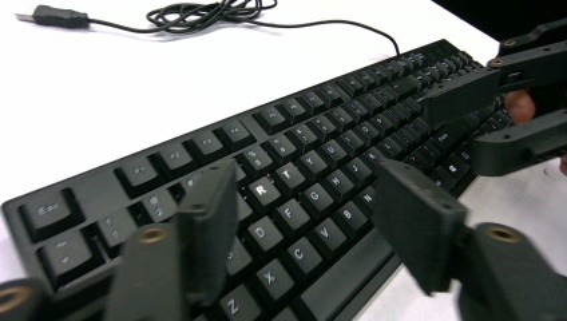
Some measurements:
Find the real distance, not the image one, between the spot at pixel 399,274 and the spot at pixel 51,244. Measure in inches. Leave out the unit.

6.7

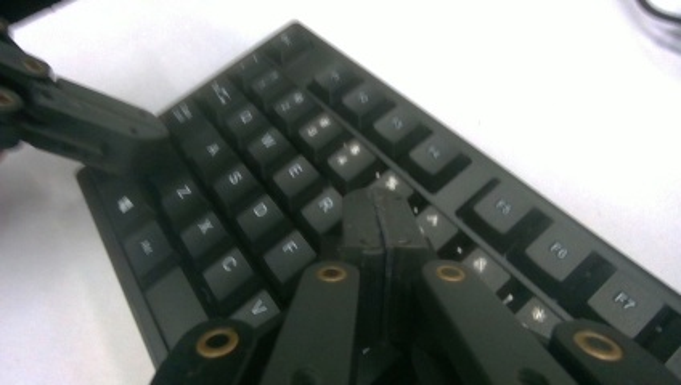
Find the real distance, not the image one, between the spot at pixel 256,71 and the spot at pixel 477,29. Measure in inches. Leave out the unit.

4.5

